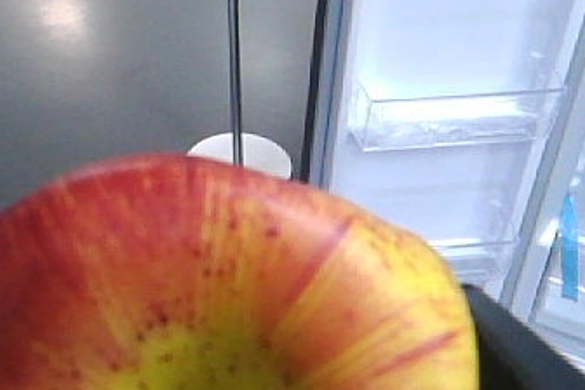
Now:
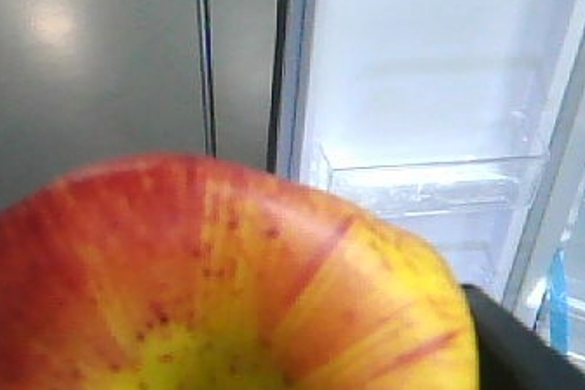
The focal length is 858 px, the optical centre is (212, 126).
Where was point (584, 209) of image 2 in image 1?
out of view
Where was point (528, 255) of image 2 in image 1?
[543, 190]
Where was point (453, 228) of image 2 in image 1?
[476, 163]
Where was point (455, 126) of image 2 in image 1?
[480, 65]
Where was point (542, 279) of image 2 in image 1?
[554, 220]
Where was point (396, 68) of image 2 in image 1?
[428, 10]
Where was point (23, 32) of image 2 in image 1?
[47, 12]
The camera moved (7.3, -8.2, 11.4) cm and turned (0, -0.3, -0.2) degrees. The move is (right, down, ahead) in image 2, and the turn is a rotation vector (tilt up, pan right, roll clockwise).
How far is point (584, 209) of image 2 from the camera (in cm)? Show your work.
Same point in image 1: out of view, so can't triangulate
Estimated depth ≈ 165.3 cm
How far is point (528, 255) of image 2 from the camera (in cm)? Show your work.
Same point in image 1: (543, 190)
Lens distortion: small
With the camera's turn undone = (543, 190) rotated by (0, 0.3, 0.2) degrees = (548, 191)
Disparity in y = 191 − 255 = -64 px
Pixels from centre = 191 − 126 = 65 px
Depth = (focal length × move down − pixels from centre × move ahead) / disparity = (858 × (-8.2) − 65 × 11.4) / (-64) = (-7035.6 − 741) / (-64) = -7776.6 / (-64) = 121.5 cm
